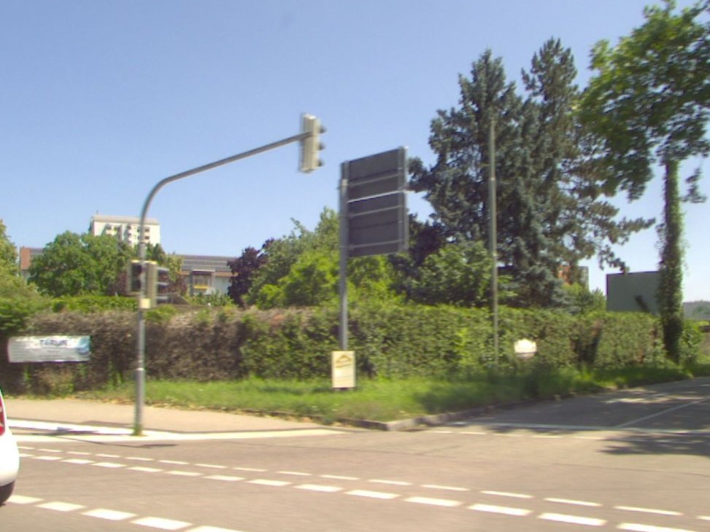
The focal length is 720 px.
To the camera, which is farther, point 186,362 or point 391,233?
point 186,362

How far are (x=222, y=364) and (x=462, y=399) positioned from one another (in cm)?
742

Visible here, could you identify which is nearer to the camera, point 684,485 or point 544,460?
point 684,485

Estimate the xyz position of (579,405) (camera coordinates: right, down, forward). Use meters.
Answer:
(5.92, 3.54, 18.69)

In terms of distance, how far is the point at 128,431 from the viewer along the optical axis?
1370cm

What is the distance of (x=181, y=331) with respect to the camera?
2011 cm

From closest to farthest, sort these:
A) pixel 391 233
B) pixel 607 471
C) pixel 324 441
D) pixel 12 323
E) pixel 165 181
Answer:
1. pixel 607 471
2. pixel 324 441
3. pixel 165 181
4. pixel 391 233
5. pixel 12 323

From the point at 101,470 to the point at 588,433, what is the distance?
333 inches

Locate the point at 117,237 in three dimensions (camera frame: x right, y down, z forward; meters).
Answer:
(-25.81, -2.84, 78.27)

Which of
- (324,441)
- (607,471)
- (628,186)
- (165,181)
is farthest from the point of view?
(628,186)

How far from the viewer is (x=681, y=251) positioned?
40621mm

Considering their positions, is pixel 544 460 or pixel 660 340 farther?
pixel 660 340

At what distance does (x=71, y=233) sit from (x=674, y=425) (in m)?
70.9

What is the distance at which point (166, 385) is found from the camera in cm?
1885

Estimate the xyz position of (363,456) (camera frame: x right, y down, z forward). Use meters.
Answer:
(0.13, 2.69, 10.31)

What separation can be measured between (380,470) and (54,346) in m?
13.7

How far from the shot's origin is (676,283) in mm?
40188

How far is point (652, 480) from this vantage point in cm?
812

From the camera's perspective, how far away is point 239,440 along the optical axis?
1271cm

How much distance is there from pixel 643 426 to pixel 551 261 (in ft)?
73.3

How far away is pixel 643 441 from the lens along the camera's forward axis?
1162 cm

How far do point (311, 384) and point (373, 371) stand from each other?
110 inches

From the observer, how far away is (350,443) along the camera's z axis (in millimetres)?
12105
